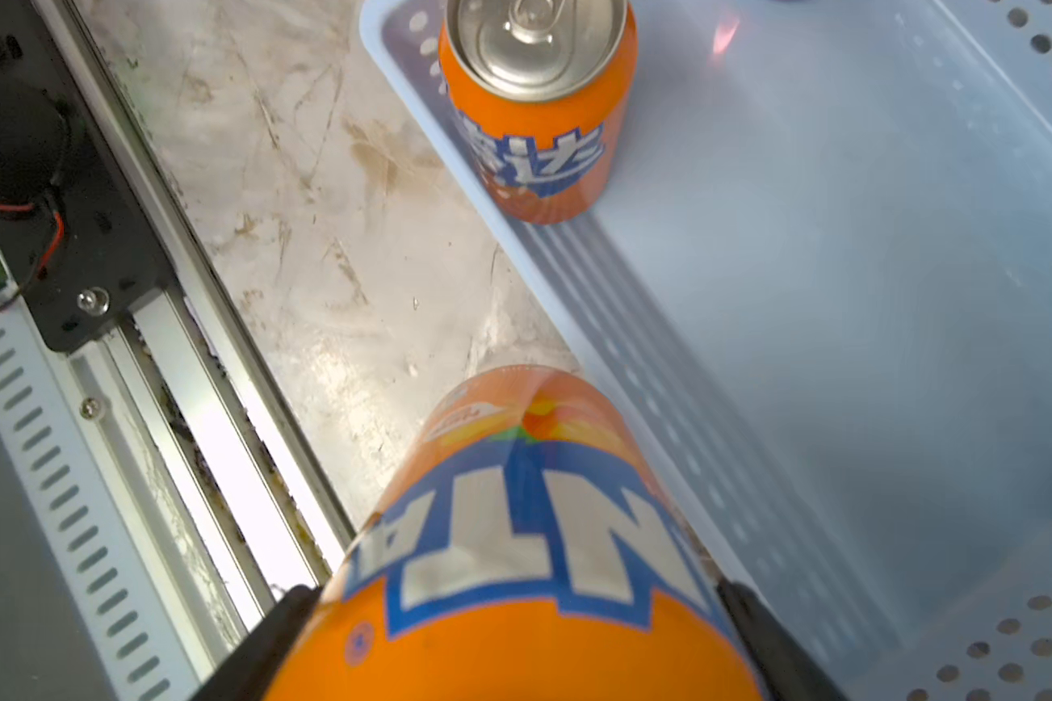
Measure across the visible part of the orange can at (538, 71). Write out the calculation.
Real size ~ 5.9 cm
Opposite edges: (451, 100), (636, 40)
Size in pixels = sqrt((636 - 451)**2 + (100 - 40)**2) = 194 px
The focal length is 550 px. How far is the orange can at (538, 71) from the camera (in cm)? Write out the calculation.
Distance from the camera = focal length * real size / size in pixels = 550 * 5.9 / 194 = 16.7 cm
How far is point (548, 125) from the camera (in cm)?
16.7
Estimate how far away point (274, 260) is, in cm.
28.3
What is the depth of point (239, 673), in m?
0.073
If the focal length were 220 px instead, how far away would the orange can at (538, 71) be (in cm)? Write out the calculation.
Distance from the camera = focal length * real size / size in pixels = 220 * 5.9 / 194 = 6.7 cm
